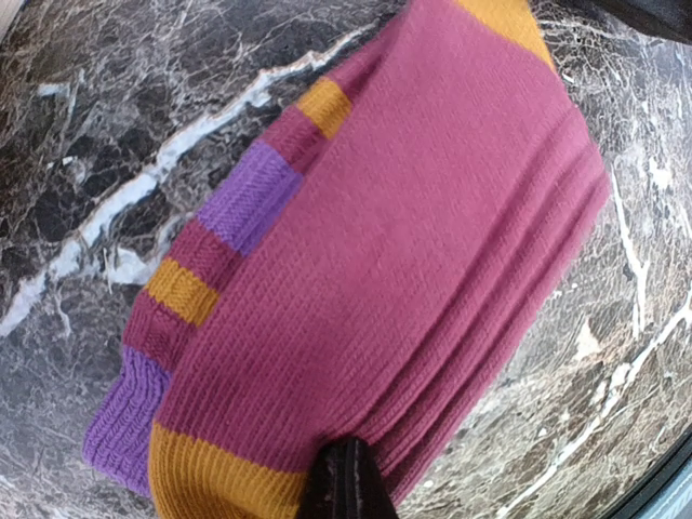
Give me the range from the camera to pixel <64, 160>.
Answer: 74 millimeters
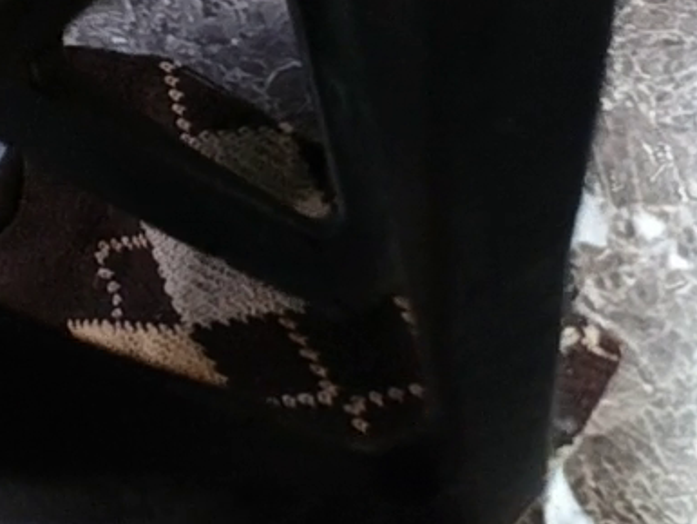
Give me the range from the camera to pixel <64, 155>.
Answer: 74 millimeters
